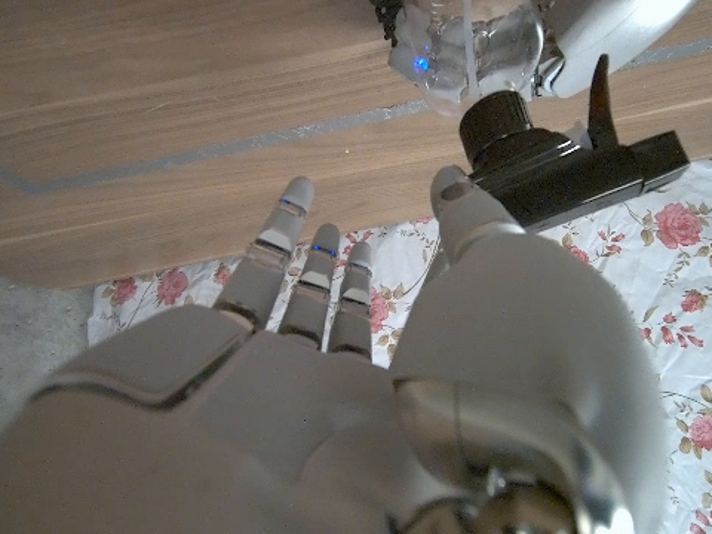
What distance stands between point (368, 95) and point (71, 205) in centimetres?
39.3

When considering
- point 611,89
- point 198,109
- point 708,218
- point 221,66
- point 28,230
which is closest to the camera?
point 221,66

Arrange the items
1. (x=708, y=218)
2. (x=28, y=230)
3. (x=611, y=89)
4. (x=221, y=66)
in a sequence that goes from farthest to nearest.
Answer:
(x=708, y=218) > (x=28, y=230) > (x=611, y=89) > (x=221, y=66)

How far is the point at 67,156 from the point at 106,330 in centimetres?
37.9

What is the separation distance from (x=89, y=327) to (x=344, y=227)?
1.677 ft

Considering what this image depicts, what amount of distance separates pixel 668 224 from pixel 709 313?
6.21 inches

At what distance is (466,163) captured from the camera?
1.597 ft

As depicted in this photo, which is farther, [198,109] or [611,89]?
[611,89]

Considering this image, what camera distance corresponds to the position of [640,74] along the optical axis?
375 mm

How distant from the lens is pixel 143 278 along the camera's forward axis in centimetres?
66.4

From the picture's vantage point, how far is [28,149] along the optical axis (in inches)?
14.37

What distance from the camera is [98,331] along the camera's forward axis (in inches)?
25.68

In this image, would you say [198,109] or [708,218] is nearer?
[198,109]

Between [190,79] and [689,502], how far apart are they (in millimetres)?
833

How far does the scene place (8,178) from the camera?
39.8cm

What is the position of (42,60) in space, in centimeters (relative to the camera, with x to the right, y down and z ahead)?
(-24.8, -15.2, 29.1)

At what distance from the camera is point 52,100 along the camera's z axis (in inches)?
12.66

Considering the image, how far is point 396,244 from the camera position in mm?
627

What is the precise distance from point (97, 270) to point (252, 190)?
35.3 cm

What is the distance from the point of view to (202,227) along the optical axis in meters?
0.538

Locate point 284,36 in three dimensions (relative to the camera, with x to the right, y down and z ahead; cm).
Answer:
(-6.0, -18.1, 29.4)

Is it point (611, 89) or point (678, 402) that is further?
point (678, 402)

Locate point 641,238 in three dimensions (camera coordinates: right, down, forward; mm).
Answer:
(526, -49, 563)
